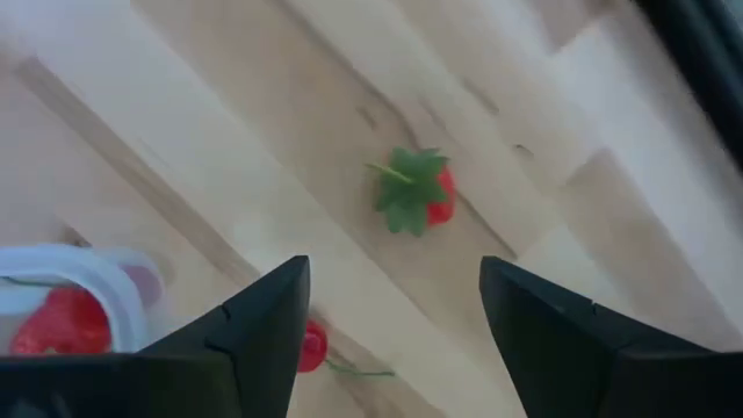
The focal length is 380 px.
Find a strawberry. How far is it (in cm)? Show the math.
Position in the image: (416, 199)
Edge pixels: (407, 150), (422, 234)
Span in the image = √((422 − 407)² + (234 − 150)²) = 85 px
True span ≈ 4.3 cm
Distance from the camera = focal length × true span / span in the image = 380 × 4.3 / 85 = 19.2 cm
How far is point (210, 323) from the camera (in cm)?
6.6
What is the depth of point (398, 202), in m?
0.189
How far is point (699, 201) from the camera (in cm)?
21.2
